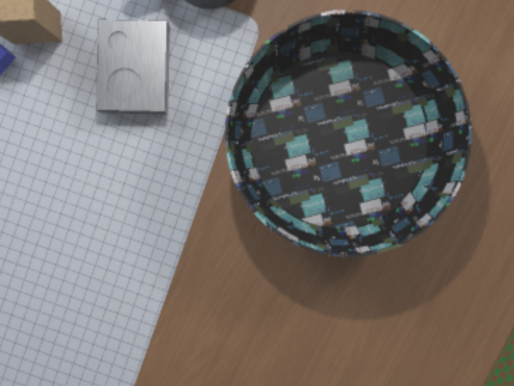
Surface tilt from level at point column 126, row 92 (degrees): 1
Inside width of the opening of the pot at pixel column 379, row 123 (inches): 7
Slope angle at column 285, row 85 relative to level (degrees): 0
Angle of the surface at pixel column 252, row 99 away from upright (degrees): 18
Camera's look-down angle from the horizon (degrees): 90
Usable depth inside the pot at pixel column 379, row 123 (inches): 3
